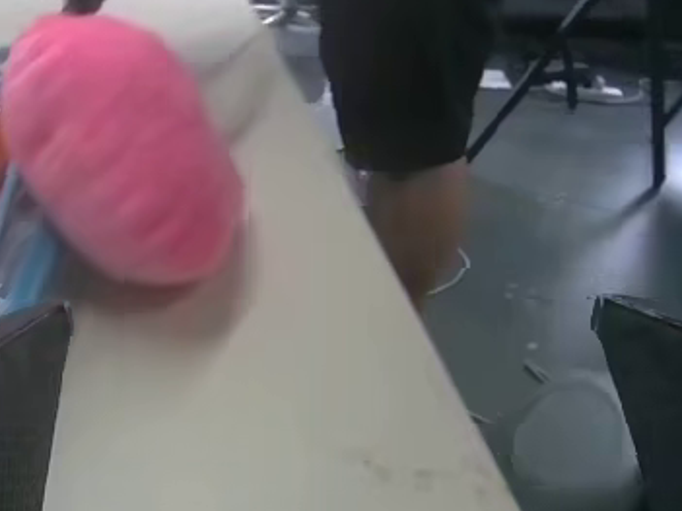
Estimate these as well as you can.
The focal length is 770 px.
the spot at <317, 140> camera depth = 36cm
the spot at <164, 59> camera depth = 23cm
nearer of the spot at <647, 405> and the spot at <389, 465> = The spot at <647, 405>
the spot at <306, 424> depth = 21cm
farthest of the spot at <274, 90> and the spot at <296, 191> = The spot at <274, 90>
spatial distance the spot at <317, 140> to the spot at <164, 59> = 14cm
